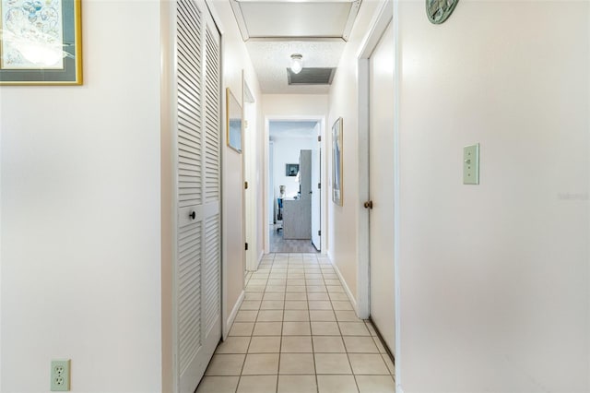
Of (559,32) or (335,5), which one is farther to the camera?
(335,5)

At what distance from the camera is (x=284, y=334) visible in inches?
83.2

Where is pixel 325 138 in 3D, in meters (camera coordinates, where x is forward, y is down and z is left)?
(4.45, -0.85, -0.46)

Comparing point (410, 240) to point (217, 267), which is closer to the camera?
point (410, 240)

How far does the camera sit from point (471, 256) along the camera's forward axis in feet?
2.90

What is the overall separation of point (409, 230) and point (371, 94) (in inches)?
52.3

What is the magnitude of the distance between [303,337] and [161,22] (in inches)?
77.1

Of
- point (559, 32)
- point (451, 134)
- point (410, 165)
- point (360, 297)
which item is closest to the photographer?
point (559, 32)

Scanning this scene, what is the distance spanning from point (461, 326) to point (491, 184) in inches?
18.3

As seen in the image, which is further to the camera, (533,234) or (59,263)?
(59,263)

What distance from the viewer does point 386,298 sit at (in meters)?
1.95

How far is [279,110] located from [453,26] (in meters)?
3.63

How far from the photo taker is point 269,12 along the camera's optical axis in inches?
91.6

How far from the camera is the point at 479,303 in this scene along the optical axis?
847mm

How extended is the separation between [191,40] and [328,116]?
314cm

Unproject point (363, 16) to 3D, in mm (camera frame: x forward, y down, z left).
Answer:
(2135, -1278, -487)

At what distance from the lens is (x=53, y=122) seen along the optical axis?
1131 millimetres

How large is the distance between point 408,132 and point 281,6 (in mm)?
1578

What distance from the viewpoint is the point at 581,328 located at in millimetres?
553

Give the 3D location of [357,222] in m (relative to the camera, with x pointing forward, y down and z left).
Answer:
(2.39, 0.21, -0.49)

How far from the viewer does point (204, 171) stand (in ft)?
5.32

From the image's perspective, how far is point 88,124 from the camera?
1130 mm

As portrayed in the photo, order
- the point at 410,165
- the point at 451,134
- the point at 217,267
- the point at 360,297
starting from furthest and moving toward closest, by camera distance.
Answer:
the point at 360,297, the point at 217,267, the point at 410,165, the point at 451,134
